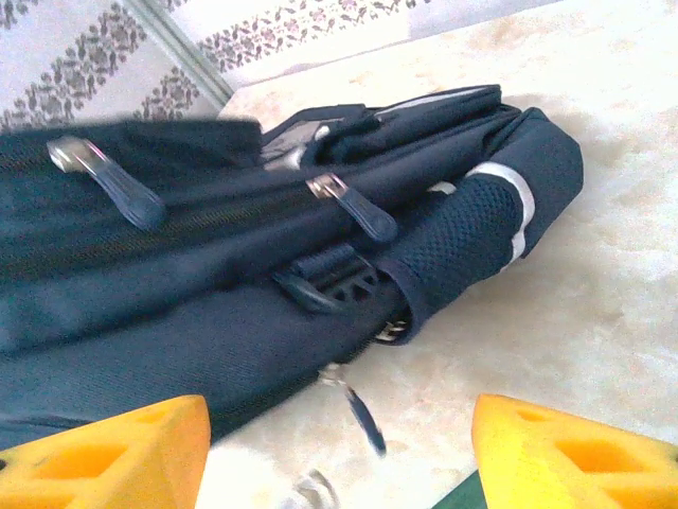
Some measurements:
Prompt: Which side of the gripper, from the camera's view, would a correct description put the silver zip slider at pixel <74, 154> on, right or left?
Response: left

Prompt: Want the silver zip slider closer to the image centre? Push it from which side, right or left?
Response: left

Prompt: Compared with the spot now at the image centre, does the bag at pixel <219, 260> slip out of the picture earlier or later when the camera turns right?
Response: earlier

